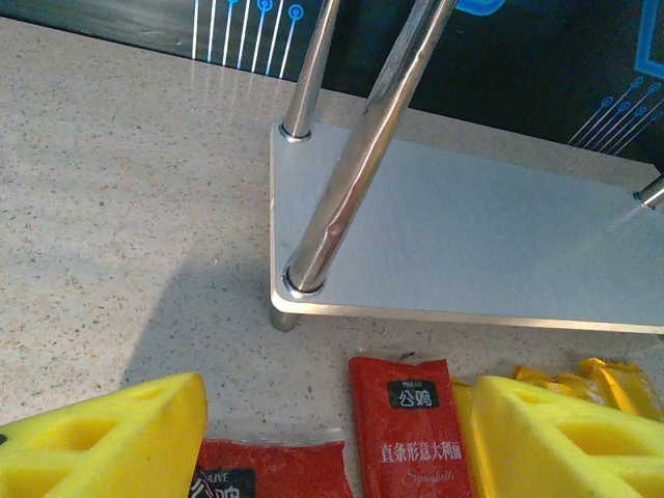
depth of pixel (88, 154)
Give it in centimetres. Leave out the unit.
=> 36.6
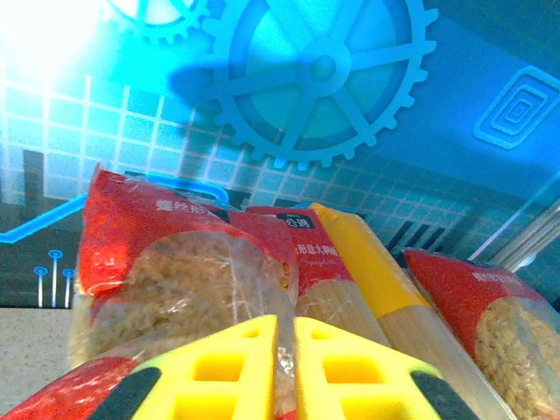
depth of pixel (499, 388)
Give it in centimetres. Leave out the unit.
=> 28.3
